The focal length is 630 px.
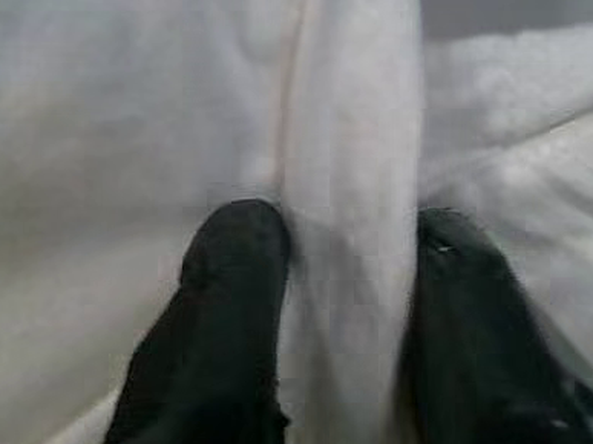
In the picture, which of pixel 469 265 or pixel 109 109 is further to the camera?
pixel 109 109

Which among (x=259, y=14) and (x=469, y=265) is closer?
(x=469, y=265)

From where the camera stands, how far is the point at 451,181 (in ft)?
0.324

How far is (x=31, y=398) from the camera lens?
0.089 metres

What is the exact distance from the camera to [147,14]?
0.099m

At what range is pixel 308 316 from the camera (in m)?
0.086

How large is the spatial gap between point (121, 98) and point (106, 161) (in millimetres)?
10

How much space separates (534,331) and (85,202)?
0.065 meters

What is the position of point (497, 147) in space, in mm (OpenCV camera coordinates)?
(33, -12, 101)

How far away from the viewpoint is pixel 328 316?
0.083 m

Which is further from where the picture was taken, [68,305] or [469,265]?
[68,305]

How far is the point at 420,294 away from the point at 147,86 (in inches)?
2.18

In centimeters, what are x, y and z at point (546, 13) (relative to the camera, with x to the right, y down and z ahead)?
(4.9, -4.1, 12.0)

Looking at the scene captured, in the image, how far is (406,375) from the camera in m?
0.076

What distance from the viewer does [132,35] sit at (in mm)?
98

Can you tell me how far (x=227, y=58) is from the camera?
10.3cm

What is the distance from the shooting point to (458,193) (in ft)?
0.322

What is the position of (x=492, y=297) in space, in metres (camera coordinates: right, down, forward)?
(0.021, 0.008, 0.068)

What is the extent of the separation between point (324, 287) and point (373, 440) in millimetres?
20

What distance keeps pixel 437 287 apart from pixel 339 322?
0.054 ft
